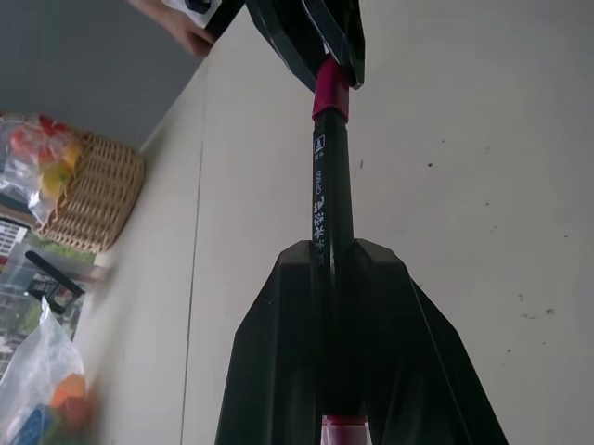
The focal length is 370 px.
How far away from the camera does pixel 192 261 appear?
12.41 inches

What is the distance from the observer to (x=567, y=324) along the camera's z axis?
0.11 meters

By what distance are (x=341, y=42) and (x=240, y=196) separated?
7.63 inches

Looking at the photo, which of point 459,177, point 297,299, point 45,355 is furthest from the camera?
point 45,355

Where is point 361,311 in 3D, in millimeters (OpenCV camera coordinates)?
(13, 17, 73)

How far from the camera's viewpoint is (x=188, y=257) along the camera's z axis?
0.32 m

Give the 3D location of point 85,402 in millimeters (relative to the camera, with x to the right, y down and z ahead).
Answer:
(-202, 172, 347)

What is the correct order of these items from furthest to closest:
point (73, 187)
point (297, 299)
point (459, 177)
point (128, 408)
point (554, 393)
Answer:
point (73, 187), point (128, 408), point (459, 177), point (554, 393), point (297, 299)

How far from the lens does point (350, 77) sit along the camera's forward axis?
0.382ft

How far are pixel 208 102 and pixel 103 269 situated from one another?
26.0cm

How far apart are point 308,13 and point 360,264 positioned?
0.08 m

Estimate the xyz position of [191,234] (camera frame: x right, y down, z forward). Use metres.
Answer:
(-0.097, 0.009, 0.337)

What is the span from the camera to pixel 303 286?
6.9cm

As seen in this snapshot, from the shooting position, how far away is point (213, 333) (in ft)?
0.82

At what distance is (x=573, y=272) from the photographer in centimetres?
11.1

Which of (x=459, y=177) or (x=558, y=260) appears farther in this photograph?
(x=459, y=177)

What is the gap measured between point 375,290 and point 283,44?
0.288 ft

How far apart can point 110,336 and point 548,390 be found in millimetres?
410

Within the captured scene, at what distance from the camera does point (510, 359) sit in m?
0.12

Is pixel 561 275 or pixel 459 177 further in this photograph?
pixel 459 177

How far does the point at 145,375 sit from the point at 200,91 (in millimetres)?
354

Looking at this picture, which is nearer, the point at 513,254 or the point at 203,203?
the point at 513,254

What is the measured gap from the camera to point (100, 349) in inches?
16.13
